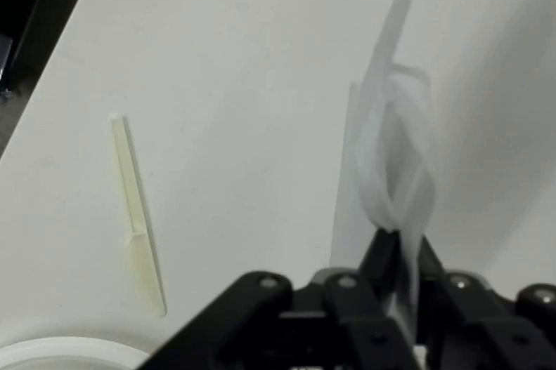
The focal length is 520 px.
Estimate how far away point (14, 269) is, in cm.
36.4
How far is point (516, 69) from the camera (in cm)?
37.2
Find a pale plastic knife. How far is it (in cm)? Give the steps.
Location: (138, 215)
Endpoints: (116, 117), (154, 314)
Size in pixels = √((154 − 116)² + (314 − 117)²) = 201 px
Physical size ≈ 14.6 cm
Distance from the camera = focal length × physical size / size in pixels = 520 × 14.6 / 201 = 37.8 cm
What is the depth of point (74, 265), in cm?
36.8
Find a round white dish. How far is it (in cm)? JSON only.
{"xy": [32, 349], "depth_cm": 36.1}
